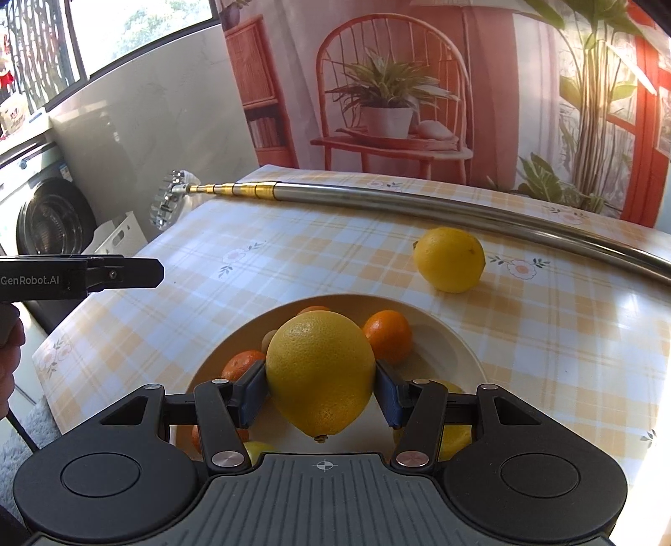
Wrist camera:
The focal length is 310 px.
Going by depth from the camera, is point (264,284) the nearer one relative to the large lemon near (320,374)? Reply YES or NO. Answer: NO
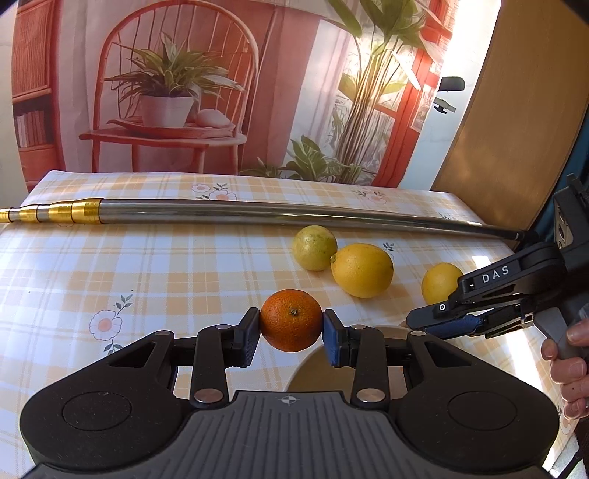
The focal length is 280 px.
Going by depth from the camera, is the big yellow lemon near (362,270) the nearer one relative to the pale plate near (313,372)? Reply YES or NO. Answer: NO
